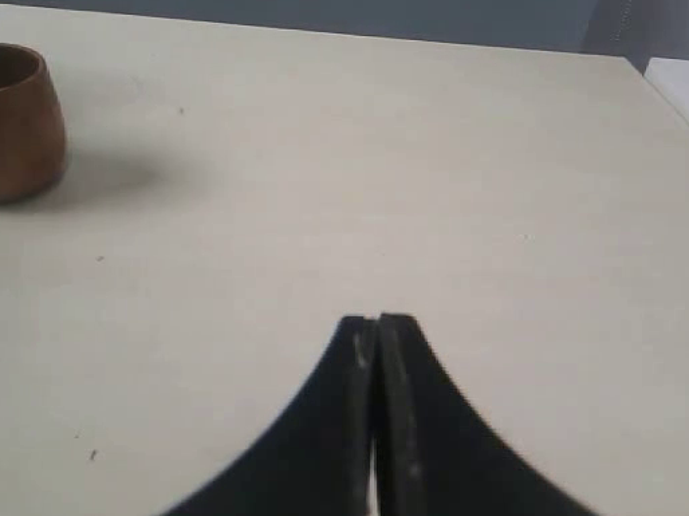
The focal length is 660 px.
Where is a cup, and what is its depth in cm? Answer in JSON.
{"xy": [11, 133], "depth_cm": 36.3}
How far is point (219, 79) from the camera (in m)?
0.561
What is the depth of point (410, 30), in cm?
93.2
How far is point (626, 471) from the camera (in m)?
0.300
